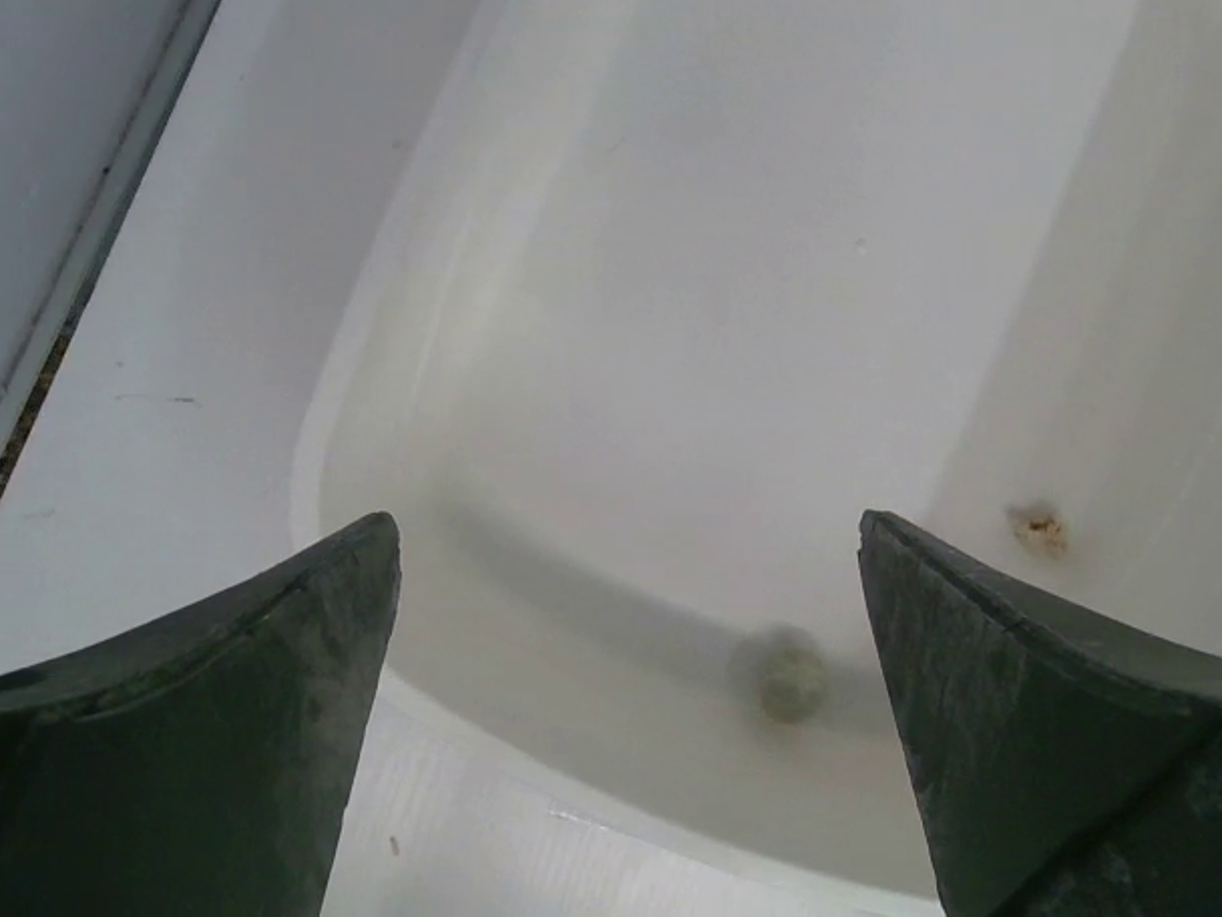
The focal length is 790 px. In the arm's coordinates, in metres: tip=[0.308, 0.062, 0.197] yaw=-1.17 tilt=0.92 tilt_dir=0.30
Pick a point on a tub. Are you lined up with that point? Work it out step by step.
Tub: pixel (232, 415)
Where the gripper would land if it went straight down: (572, 498)
Error right in the picture: about -0.136 m
Error up in the picture: about 0.034 m
Picture right, in the arm's axes = (cos(yaw), sin(yaw)) = (cos(-1.17), sin(-1.17)) = (0.390, -0.921)
Picture up, in the arm's axes = (-sin(yaw), cos(yaw)) = (0.921, 0.390)
Move = error right * picture right + error up * picture up = -0.136 * (0.390, -0.921) + 0.034 * (0.921, 0.390) = (-0.022, 0.139) m
Goal = tip + move = (0.308, 0.062) + (-0.022, 0.139) = (0.286, 0.201) m
Length of the move = sqrt((-0.022)^2 + 0.139^2) = 0.141 m
Lined up (within 0.02 m)? 0.141 >= 0.02, so no
